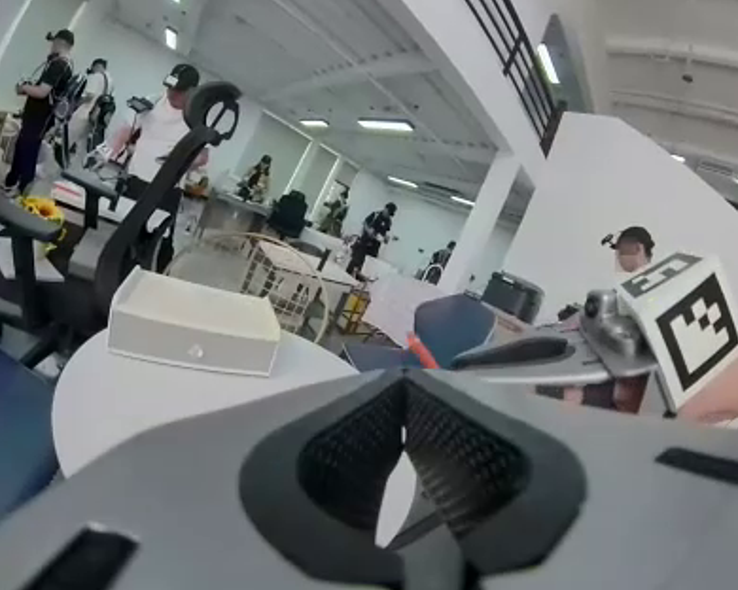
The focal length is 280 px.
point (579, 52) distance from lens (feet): 8.8
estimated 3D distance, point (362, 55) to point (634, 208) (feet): 12.4
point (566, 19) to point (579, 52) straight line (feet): 2.2
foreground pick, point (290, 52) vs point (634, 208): point (634, 208)
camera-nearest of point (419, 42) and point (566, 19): point (419, 42)
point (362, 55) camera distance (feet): 8.1
